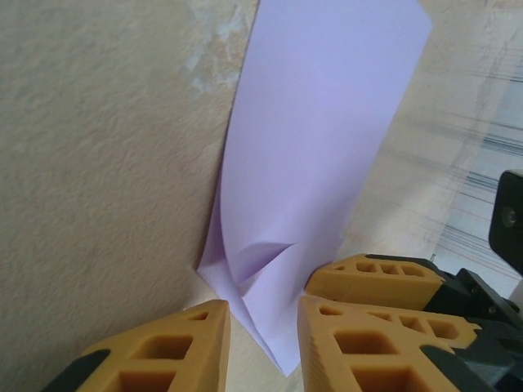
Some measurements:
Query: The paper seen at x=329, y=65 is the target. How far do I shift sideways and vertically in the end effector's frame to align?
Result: 0.022 metres right; 0.064 metres up
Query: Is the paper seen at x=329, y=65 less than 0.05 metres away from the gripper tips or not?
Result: no
